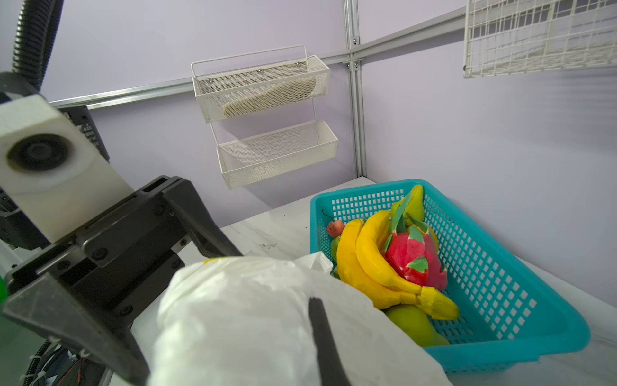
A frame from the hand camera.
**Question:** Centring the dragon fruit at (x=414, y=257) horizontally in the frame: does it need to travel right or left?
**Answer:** Left.

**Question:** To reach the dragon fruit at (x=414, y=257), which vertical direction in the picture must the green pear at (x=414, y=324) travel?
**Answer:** Up.

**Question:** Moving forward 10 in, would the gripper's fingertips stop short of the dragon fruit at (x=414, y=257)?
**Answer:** No.

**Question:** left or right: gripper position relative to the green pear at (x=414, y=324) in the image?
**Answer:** Left.

